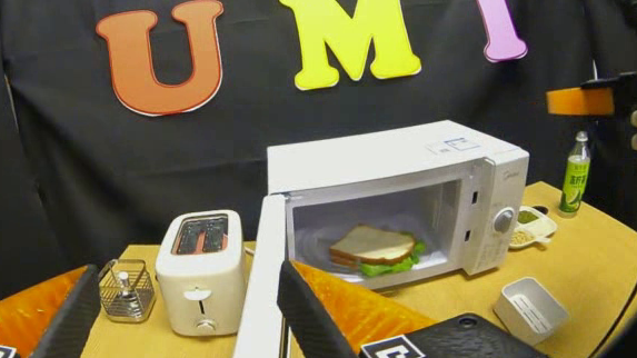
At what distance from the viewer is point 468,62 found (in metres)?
0.871

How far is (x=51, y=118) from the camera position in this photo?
24.11 inches

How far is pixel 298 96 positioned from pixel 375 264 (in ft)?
1.550

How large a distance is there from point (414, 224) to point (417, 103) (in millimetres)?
378

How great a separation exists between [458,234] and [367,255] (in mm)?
157

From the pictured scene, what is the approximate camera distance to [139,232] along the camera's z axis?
2.656ft

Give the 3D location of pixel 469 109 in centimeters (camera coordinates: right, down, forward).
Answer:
(43.4, -18.8, 91.5)

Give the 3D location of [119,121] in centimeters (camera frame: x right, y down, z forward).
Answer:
(-43.9, -13.8, 68.9)

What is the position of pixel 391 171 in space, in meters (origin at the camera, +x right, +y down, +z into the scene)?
(0.102, -0.008, 0.484)

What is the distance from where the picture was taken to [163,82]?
0.708 meters

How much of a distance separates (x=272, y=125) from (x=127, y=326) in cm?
57.6

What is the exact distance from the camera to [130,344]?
1.431ft

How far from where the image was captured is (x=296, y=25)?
0.759 m

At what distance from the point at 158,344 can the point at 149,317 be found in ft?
0.241

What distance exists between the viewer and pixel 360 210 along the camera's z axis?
739 millimetres

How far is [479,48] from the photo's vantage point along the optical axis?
0.865m

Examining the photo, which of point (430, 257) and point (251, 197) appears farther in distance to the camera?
point (251, 197)

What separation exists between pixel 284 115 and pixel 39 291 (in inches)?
29.70

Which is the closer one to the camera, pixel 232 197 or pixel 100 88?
pixel 100 88

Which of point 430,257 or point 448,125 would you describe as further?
point 448,125

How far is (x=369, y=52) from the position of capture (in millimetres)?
824
